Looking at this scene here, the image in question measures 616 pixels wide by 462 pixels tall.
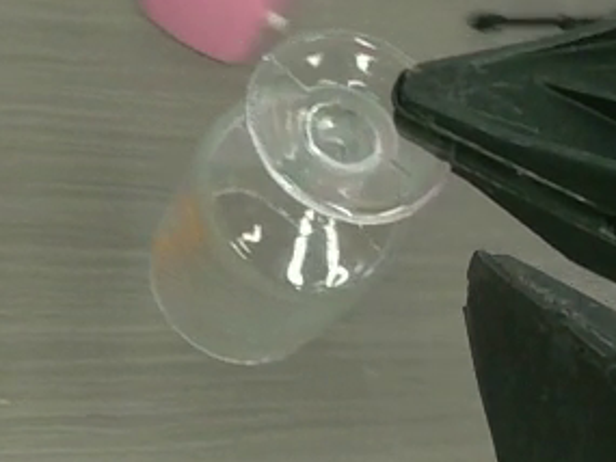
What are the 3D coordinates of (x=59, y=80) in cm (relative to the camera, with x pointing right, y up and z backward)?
(-16.4, 9.8, -59.4)

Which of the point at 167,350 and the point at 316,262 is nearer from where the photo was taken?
the point at 316,262

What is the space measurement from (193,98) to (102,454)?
24.4 cm

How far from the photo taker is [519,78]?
0.247m

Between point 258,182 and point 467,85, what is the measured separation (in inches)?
2.35

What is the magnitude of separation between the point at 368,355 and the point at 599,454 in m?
0.496

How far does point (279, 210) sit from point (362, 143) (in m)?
0.028

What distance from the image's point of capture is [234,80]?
646 mm

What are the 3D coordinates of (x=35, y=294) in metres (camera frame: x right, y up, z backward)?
(-0.158, -0.037, -0.531)

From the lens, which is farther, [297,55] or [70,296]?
[70,296]

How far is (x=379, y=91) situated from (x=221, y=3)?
1.264 feet

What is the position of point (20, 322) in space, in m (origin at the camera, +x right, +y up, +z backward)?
(-0.164, -0.052, -0.522)

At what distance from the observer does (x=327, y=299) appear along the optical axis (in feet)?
0.898

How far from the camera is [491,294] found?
0.139 metres

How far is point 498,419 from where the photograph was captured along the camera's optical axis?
0.455 feet

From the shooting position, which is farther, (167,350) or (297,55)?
(167,350)

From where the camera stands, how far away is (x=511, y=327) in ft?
0.429

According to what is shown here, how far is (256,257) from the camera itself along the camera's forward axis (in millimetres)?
258

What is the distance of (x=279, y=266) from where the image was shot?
0.258 meters

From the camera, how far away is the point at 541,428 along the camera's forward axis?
0.121m

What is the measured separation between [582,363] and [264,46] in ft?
1.907
